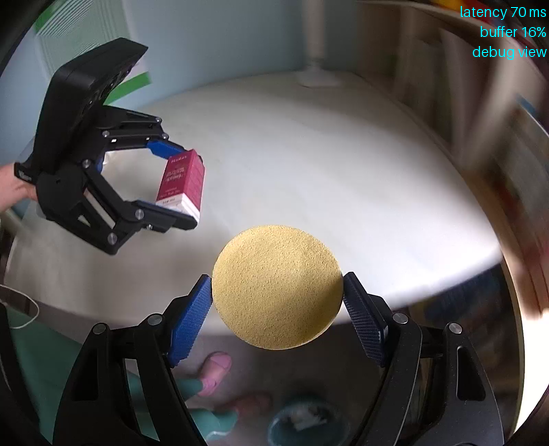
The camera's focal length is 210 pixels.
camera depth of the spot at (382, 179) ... 10.1 inches
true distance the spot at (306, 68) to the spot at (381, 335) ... 26.8 inches
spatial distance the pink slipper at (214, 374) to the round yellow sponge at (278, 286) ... 34.6 inches
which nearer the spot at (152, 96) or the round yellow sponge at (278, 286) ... the round yellow sponge at (278, 286)
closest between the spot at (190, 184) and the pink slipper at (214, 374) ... the spot at (190, 184)
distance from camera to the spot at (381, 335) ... 2.5 inches
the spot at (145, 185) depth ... 11.6 inches
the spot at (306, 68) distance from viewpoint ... 19.9 inches
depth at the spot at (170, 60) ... 17.9 inches
